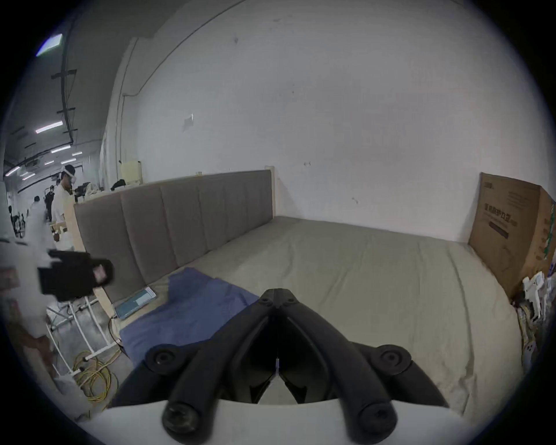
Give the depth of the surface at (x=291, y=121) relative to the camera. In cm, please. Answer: Around 100.5 cm
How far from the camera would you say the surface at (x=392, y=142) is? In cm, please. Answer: Around 74.1 cm
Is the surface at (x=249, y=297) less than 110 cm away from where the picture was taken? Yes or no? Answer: Yes
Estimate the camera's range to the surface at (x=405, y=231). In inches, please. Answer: Around 33.3 in
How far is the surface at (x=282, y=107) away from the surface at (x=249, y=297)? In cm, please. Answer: Around 118.3 cm
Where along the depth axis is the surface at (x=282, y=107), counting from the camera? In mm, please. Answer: Around 993 mm
